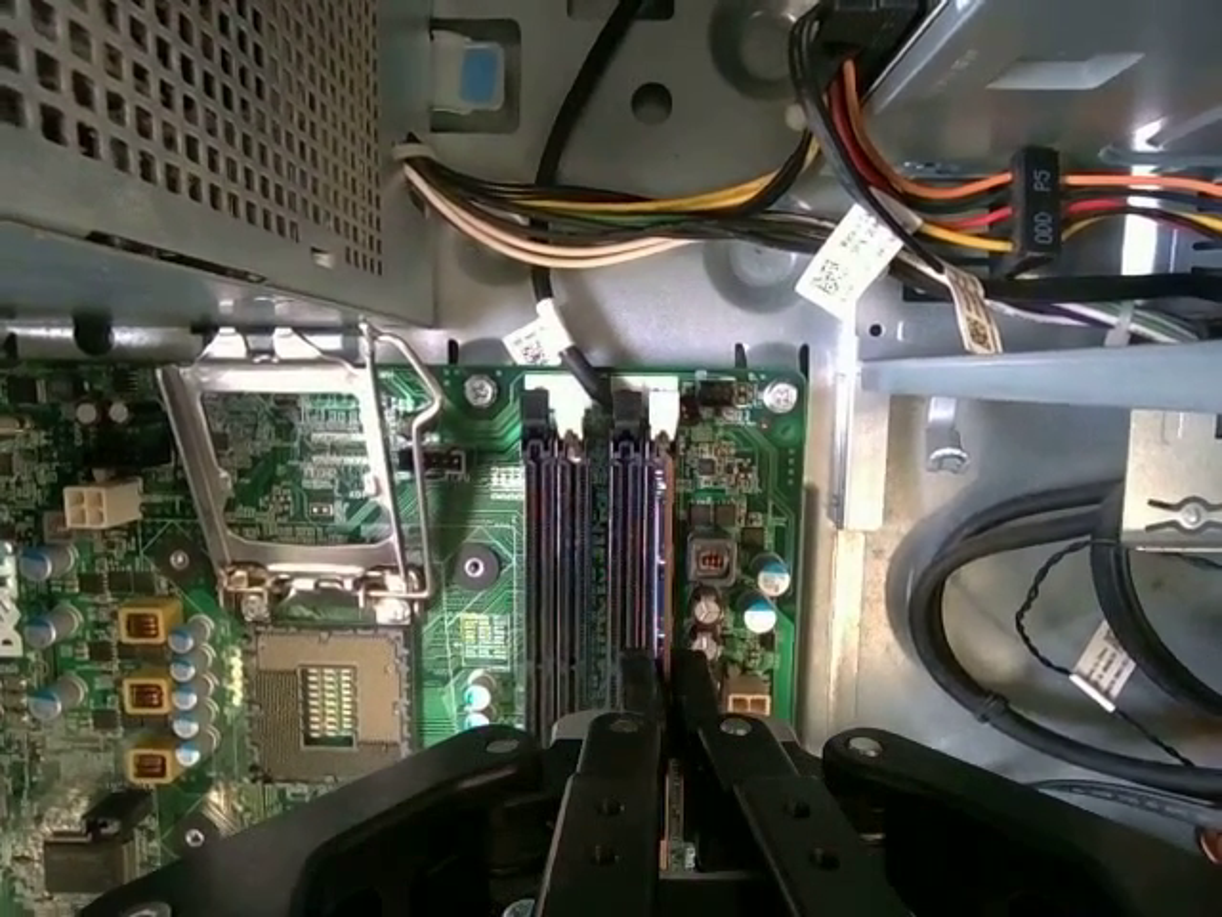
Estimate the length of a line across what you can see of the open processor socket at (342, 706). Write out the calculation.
Real span ≈ 3.7 cm
Opposite edges: (256, 706), (403, 706)
Span in the image = 403 - 256 = 147 px
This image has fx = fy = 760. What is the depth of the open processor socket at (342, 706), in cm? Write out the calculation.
Distance from the camera = focal length * real span / span in the image = 760 * 3.7 / 147 = 19.1 cm
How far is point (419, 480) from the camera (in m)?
0.172
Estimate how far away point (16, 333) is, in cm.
18.8
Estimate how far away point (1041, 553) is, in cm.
19.9
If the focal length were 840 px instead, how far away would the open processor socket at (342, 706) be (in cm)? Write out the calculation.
Distance from the camera = focal length * real span / span in the image = 840 * 3.7 / 147 = 21.1 cm
